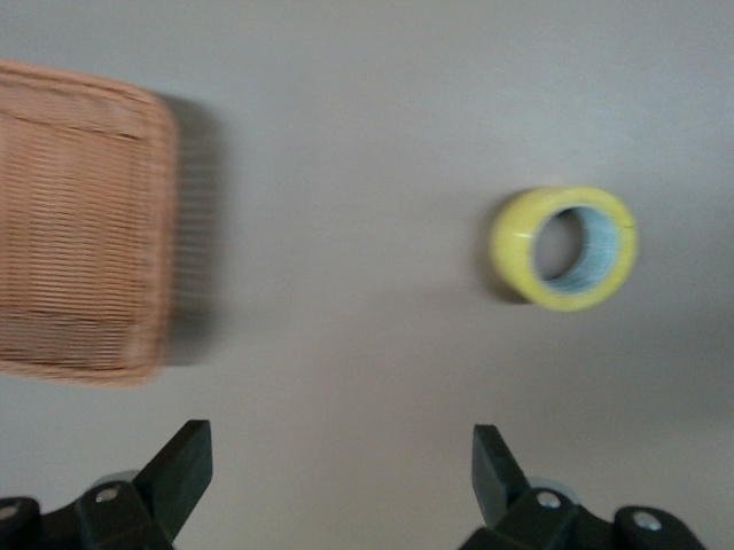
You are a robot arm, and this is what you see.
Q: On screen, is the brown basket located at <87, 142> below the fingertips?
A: No
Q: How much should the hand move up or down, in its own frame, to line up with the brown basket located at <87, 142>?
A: 16.1 cm up
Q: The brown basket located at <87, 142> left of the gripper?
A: Yes
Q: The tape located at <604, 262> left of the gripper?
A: No
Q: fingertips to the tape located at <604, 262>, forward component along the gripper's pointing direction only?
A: About 23.1 cm
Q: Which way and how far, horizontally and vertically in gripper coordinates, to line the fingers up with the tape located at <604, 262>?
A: 21.6 cm right and 5.7 cm up
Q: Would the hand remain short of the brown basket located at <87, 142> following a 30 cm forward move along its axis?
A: No
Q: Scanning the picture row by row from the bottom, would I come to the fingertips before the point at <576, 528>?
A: No
